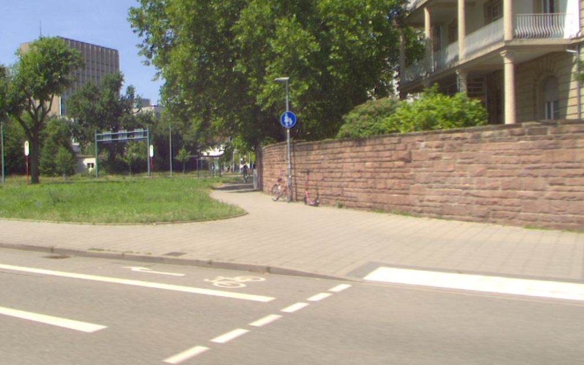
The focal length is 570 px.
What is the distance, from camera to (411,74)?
3741 cm

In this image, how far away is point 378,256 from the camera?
10189mm

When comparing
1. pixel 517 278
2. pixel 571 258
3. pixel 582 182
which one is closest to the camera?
pixel 517 278

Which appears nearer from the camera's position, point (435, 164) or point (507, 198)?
point (507, 198)

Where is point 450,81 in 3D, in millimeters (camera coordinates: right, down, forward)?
(9139, -5702, 34668)

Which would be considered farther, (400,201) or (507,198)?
(400,201)

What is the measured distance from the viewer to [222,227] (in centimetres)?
1420

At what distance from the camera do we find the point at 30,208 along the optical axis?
1894cm

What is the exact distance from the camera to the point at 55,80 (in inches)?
1624

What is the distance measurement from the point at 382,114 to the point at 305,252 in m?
8.56

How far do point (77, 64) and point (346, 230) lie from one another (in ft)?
113

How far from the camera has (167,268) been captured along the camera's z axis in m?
9.48

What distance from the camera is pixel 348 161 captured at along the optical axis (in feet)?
60.9

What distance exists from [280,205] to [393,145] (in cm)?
590

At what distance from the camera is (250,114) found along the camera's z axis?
130 feet

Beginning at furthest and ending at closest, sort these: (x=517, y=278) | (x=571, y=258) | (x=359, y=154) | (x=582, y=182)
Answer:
(x=359, y=154) → (x=582, y=182) → (x=571, y=258) → (x=517, y=278)

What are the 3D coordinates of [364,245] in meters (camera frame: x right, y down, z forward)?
(1.36, 1.17, 11.29)

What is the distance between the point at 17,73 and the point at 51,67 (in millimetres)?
2563

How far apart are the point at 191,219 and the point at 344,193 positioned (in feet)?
18.9

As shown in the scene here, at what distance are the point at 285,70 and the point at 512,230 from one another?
14707 mm

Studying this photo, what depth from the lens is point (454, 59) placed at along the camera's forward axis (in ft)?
101

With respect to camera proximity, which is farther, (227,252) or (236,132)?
(236,132)

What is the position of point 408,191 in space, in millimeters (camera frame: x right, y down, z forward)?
(3156, 234, 16273)
